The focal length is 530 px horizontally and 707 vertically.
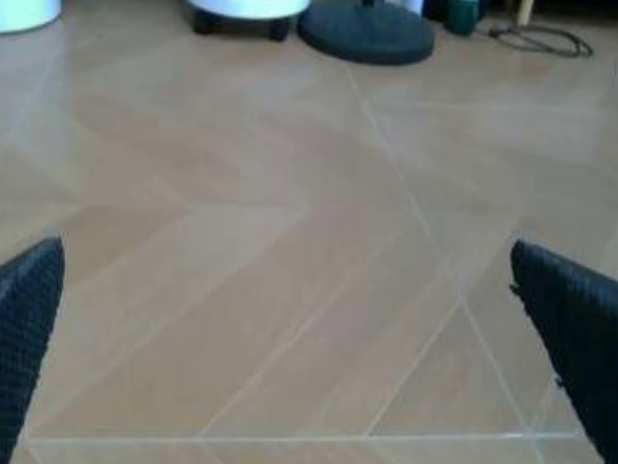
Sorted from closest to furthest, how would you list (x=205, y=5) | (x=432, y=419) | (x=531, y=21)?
(x=432, y=419) → (x=205, y=5) → (x=531, y=21)

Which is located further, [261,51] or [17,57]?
[261,51]

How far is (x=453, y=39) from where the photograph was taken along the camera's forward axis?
1.760 meters

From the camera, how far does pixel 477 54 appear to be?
168.2 cm

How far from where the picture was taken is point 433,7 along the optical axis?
6.150 ft

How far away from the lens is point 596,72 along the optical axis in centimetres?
167.3

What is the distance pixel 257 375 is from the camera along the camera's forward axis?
0.691 meters

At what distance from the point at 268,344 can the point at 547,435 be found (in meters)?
0.363

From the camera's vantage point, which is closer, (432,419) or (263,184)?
(432,419)

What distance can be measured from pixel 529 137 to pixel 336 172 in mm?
515

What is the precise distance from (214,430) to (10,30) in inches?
49.23

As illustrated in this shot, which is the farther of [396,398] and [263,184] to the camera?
[263,184]

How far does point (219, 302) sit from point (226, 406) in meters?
0.156

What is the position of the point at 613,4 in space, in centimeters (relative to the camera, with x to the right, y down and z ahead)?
(117.1, -66.4, 223.2)

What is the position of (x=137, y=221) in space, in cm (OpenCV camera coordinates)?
(-29.9, -1.4, 88.1)

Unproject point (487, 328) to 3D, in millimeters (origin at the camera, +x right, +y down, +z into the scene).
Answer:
(261, 108, 823)

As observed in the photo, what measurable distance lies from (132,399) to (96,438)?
59mm

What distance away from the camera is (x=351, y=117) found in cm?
126.8

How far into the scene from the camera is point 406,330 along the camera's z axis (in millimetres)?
795

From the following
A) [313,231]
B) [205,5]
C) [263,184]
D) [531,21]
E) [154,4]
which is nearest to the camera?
[313,231]

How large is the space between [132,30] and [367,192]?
0.896 meters

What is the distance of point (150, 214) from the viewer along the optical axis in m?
0.901

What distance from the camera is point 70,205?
0.885 metres
